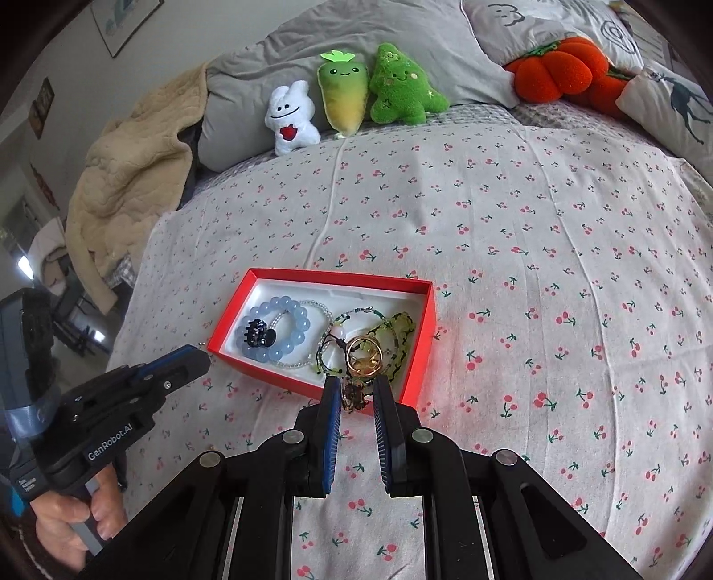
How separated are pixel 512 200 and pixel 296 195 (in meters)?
0.306

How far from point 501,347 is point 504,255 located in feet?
0.311

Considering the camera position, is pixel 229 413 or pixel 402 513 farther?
pixel 229 413

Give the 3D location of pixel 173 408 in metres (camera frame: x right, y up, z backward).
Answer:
(-0.216, -0.111, -0.255)

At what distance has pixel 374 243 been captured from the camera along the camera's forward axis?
285 mm

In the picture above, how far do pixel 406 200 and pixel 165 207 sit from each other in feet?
2.428

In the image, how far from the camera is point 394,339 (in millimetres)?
191

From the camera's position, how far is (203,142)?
60.8 cm

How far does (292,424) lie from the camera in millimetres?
211

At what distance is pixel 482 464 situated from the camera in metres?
0.064

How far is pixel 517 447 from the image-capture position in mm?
147

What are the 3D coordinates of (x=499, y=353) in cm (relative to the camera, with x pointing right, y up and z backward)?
(11.1, -3.1, -19.3)

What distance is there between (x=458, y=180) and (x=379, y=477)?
1.088ft

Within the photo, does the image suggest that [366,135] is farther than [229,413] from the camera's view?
Yes

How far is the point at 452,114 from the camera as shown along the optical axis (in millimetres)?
458

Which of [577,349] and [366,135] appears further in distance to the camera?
[366,135]

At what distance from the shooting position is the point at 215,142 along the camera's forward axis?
601mm
